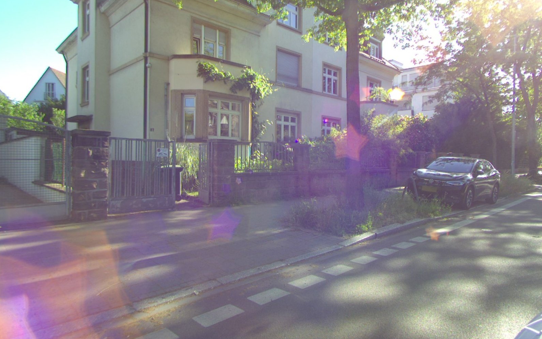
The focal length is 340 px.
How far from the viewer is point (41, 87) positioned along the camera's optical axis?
51.9 m

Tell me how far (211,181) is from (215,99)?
659 centimetres

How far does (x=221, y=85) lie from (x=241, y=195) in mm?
5840

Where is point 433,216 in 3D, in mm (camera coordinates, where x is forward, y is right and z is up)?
(8872, 4173, -1162)

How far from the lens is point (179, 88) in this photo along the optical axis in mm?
13169

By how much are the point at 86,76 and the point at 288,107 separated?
10580mm

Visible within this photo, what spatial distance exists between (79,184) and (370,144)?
38.1ft

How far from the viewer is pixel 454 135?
26.8m

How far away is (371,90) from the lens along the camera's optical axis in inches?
934

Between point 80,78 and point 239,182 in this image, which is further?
point 80,78

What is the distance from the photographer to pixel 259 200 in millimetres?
10274

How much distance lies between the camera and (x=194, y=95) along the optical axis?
1339 centimetres

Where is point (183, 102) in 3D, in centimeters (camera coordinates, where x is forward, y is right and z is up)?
(1626, -424, 315)

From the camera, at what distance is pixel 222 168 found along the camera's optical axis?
929cm

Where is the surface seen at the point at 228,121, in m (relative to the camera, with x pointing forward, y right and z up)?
(17.96, -2.25, 2.46)

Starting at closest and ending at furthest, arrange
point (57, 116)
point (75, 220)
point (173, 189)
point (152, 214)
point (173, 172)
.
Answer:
1. point (75, 220)
2. point (152, 214)
3. point (173, 189)
4. point (173, 172)
5. point (57, 116)

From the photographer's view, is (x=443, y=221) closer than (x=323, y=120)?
Yes

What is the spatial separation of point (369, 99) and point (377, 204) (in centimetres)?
1622

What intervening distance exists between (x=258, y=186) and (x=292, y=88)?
977cm

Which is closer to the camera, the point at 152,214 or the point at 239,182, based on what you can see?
the point at 152,214

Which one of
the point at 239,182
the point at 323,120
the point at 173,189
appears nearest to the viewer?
the point at 173,189

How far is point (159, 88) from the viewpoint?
1316 centimetres

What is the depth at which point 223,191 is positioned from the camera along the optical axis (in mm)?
9354
